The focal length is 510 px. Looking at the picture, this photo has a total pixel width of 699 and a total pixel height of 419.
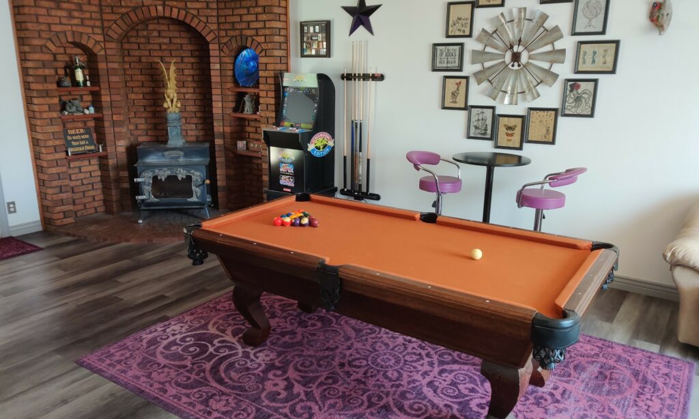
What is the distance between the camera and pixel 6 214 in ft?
16.9

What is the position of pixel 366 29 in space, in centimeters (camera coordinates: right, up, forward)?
(18, 182, 517)

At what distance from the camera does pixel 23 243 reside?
499 centimetres

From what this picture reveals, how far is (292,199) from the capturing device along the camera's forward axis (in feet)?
11.8

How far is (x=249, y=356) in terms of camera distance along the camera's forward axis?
3.05 meters

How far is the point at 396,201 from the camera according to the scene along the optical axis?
5.39 m

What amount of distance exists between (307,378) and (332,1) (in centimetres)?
398

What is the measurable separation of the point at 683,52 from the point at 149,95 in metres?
5.33

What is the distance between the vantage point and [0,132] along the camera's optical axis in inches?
198

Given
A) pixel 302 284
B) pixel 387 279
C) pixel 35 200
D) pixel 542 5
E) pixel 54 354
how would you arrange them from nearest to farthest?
pixel 387 279, pixel 302 284, pixel 54 354, pixel 542 5, pixel 35 200

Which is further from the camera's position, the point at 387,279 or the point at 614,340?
the point at 614,340

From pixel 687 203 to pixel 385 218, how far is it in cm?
248

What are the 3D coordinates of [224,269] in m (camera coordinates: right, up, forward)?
(-0.72, -0.35, 2.96)

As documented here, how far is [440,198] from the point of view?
4.45 m

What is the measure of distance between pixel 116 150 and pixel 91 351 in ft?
10.7

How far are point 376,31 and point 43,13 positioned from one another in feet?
10.8

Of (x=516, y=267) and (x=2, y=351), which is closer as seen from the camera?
(x=516, y=267)

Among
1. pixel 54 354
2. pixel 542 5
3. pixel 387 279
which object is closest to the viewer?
pixel 387 279

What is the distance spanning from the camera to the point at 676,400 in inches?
106

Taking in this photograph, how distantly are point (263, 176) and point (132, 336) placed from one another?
2.77 meters

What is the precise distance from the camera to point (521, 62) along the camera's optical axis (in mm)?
4426

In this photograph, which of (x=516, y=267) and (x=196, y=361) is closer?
(x=516, y=267)

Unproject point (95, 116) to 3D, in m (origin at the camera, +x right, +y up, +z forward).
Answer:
(-2.78, 1.02, 5.60)
